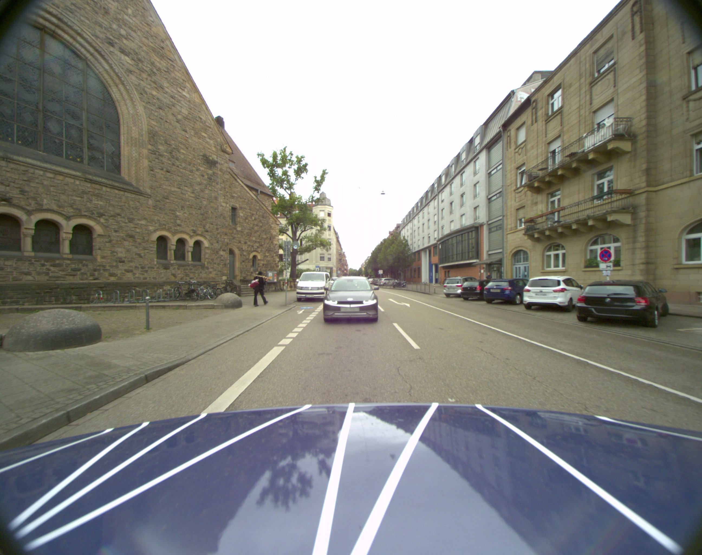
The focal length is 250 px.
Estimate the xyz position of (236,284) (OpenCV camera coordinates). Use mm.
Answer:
(-8194, 267, 17461)

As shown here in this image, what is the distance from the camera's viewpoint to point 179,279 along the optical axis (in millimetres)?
14968

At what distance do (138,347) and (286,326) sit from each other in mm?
3893

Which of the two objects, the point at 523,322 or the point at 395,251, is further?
the point at 395,251

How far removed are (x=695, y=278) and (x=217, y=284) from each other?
24.7 m

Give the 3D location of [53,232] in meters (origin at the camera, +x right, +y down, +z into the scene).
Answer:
(-12.90, -2.06, 10.64)

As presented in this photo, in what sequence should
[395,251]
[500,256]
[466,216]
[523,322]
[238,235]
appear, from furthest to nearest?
[395,251] → [466,216] → [500,256] → [238,235] → [523,322]

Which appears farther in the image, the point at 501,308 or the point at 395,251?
the point at 395,251

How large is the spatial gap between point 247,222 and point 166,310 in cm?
1206

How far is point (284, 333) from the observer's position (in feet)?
25.0

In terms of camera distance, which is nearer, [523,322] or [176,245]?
[523,322]

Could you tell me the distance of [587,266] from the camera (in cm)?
1475

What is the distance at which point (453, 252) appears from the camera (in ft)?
110

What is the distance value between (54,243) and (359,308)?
13651 millimetres

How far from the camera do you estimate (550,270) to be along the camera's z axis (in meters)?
17.8

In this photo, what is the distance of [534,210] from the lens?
18924 millimetres

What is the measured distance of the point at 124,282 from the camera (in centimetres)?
1257

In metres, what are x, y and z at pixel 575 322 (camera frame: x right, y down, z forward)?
(8.30, 1.58, 9.17)

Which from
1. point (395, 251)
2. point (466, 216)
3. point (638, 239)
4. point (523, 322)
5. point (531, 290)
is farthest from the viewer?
point (395, 251)

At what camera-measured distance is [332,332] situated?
7.60 metres

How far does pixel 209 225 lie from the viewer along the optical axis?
16701 millimetres

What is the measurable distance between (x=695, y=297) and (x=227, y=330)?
18.6 metres

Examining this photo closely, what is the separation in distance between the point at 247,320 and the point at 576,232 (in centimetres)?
1948
